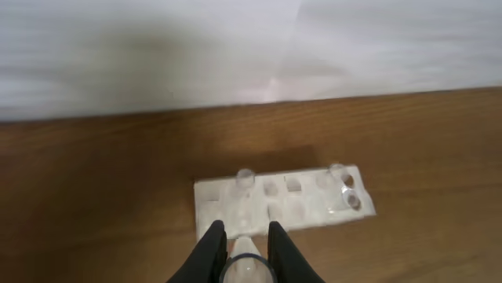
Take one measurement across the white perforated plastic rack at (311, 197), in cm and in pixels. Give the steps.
Physical span ≈ 17.4 cm
Edges: (196, 209), (363, 186)
Span in the image = sqrt((363 - 196)^2 + (209 - 186)^2) = 169 px
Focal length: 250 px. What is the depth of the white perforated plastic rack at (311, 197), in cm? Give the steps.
Depth = focal length * physical span / span in the image = 250 * 17.4 / 169 = 25.7 cm
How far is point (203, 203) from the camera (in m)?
0.238
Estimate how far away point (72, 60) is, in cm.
25.7
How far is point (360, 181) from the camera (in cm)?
27.0
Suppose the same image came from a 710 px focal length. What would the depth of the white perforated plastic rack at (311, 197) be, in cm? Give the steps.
Depth = focal length * physical span / span in the image = 710 * 17.4 / 169 = 73.1 cm
